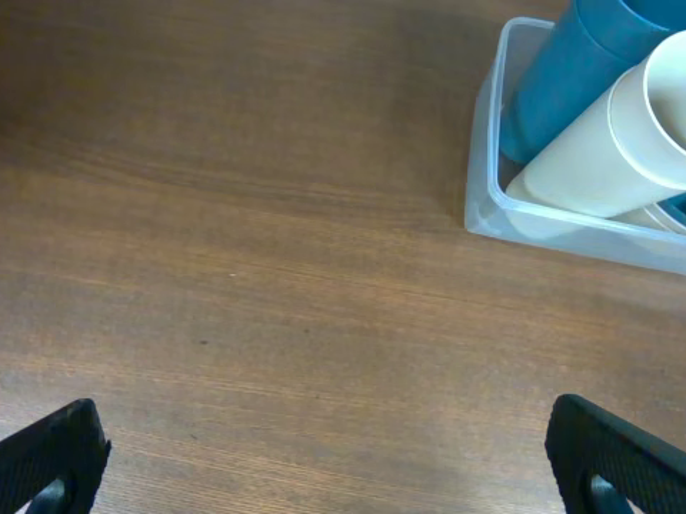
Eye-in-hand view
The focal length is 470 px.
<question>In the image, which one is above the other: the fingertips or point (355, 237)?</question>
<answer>point (355, 237)</answer>
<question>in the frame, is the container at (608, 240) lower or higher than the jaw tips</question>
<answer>higher</answer>
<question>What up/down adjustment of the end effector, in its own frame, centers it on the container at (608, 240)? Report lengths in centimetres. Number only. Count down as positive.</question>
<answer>8.8</answer>
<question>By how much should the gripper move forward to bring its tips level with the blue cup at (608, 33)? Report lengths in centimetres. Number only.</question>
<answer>26.4</answer>
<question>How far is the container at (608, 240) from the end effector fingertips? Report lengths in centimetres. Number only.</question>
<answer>38.4</answer>
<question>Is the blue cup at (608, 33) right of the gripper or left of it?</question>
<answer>right</answer>
